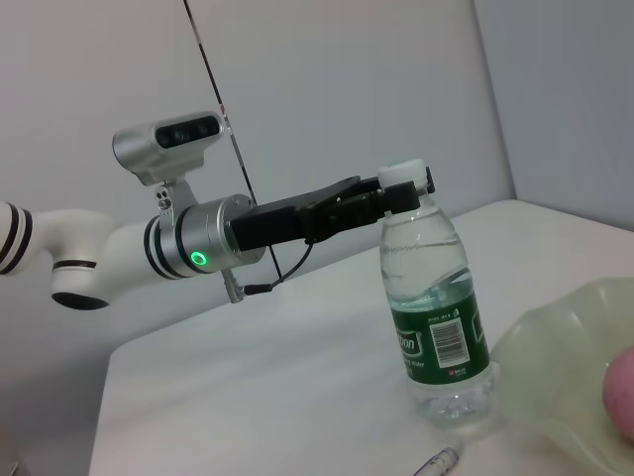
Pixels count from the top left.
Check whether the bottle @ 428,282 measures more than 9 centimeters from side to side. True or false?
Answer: false
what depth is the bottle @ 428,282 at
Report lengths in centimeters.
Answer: The bottle @ 428,282 sits about 38.7 centimeters away.
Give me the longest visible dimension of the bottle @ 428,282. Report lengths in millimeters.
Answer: My estimate is 183 millimeters.
